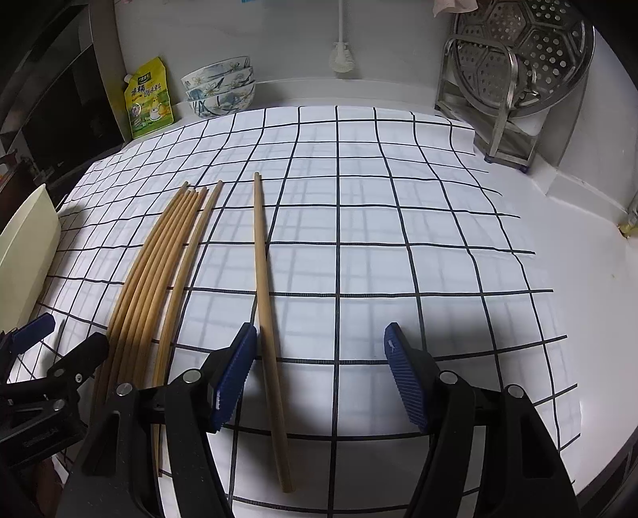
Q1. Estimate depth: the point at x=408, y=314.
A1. 0.127 metres.

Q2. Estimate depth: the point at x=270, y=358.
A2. 0.115 metres.

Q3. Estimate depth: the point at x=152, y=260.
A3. 0.152 metres.

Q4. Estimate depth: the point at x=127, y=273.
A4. 0.152 metres.

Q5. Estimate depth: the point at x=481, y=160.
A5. 0.228 metres.

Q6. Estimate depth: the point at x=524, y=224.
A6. 0.165 metres.

